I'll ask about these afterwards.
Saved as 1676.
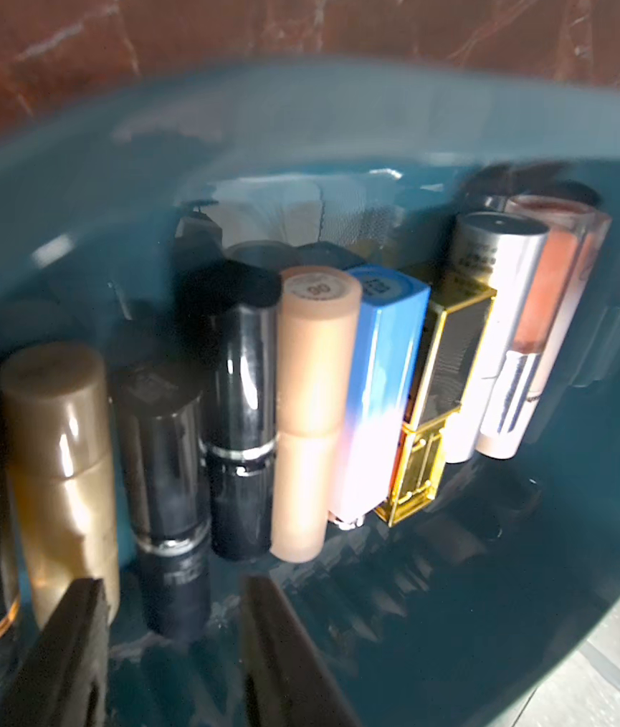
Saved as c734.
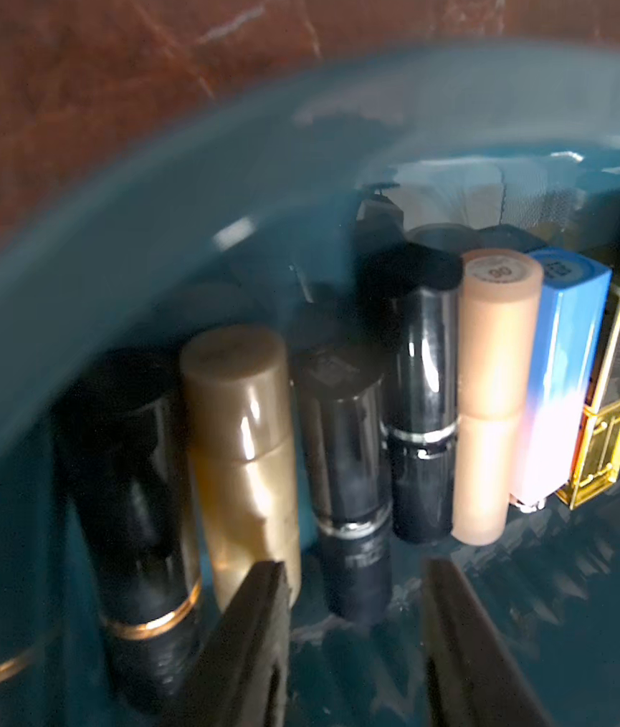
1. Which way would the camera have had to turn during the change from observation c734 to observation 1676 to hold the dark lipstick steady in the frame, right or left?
Left
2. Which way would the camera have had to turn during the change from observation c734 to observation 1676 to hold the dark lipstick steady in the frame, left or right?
Left
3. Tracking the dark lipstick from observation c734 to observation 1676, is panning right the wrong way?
Yes
